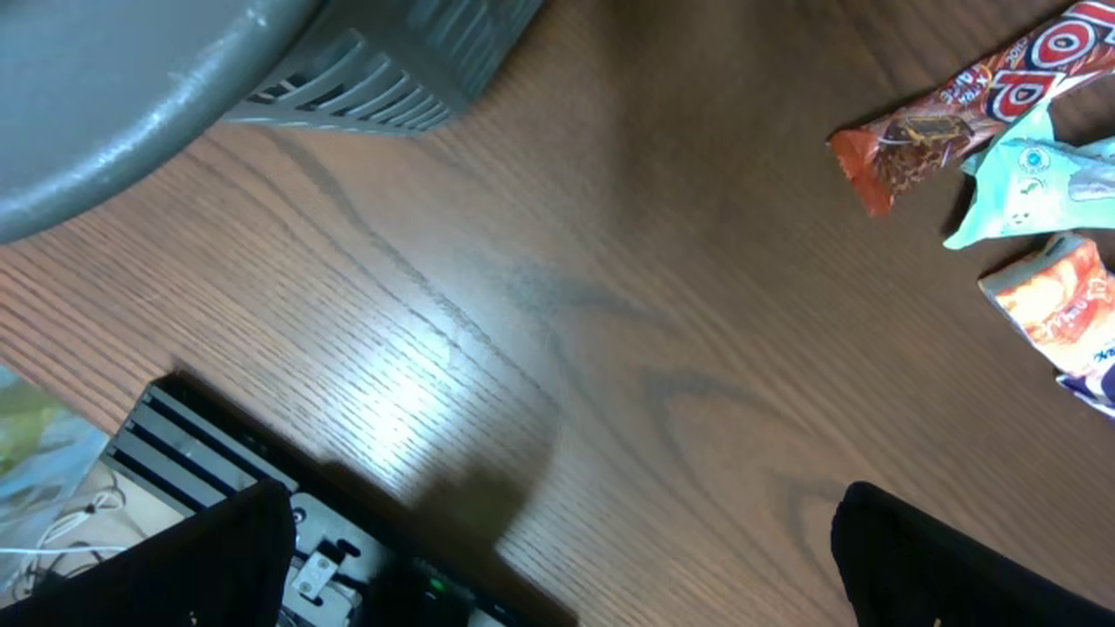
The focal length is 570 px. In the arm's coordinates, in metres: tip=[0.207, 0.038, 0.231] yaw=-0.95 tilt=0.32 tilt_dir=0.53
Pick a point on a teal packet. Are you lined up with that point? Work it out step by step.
Teal packet: pixel (1042, 180)
Where the gripper would land: (548, 316)
Offset right in the picture ~ 0.250 m
Offset up in the picture ~ 0.078 m
Picture right, in the arm's axes = (cos(yaw), sin(yaw)) = (cos(-0.95), sin(-0.95)) = (0.582, -0.813)
Picture up, in the arm's axes = (-sin(yaw), cos(yaw)) = (0.813, 0.582)
Move = offset right * picture right + offset up * picture up = 0.250 * (0.582, -0.813) + 0.078 * (0.813, 0.582) = (0.209, -0.158) m
New position = tip + move = (0.207, 0.038) + (0.209, -0.158) = (0.416, -0.120) m
Length of the move = sqrt(0.209**2 + (-0.158)**2) = 0.262 m
Lined up (within 0.02 m)? 0.262 >= 0.02, so no
